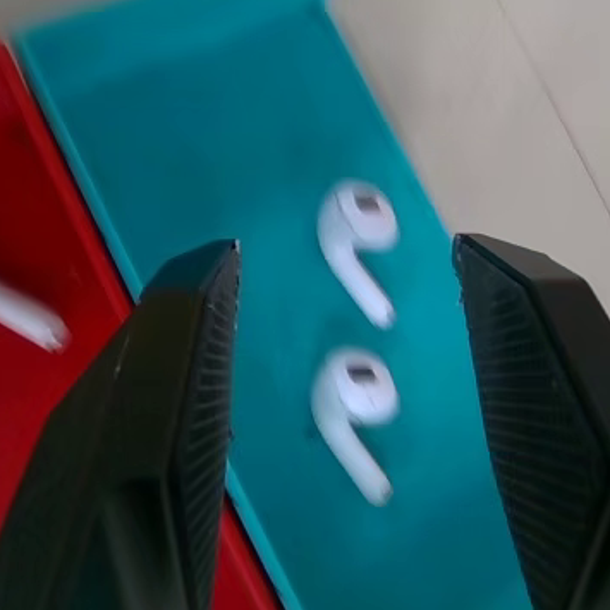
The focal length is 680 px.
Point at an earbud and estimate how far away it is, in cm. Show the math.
Location: (353, 389)
Edge pixels: (349, 474), (359, 351)
Apparent span = sqrt((359 - 349)**2 + (474 - 351)**2) = 123 px
Actual span ~ 3.2 cm
Distance from the camera = focal length * actual span / apparent span = 680 * 3.2 / 123 = 17.7 cm
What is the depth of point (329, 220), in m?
0.193
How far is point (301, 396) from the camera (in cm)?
18.0
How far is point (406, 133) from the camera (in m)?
0.220
